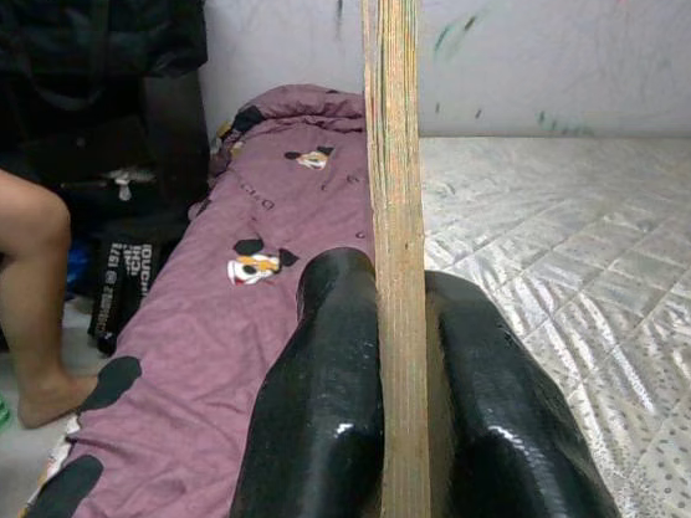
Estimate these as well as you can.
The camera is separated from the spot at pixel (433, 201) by one hundred seven centimetres.
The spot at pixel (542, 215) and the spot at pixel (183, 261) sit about seventy centimetres from each other.
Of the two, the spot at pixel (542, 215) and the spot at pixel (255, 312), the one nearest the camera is the spot at pixel (255, 312).
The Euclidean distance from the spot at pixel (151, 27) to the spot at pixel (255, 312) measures sixty-four centimetres.
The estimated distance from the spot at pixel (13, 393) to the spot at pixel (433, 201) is ninety-nine centimetres.
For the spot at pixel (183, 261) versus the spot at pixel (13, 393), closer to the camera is the spot at pixel (183, 261).
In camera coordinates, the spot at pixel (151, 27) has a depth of ninety-nine centimetres.
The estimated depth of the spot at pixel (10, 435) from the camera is one hundred four centimetres.
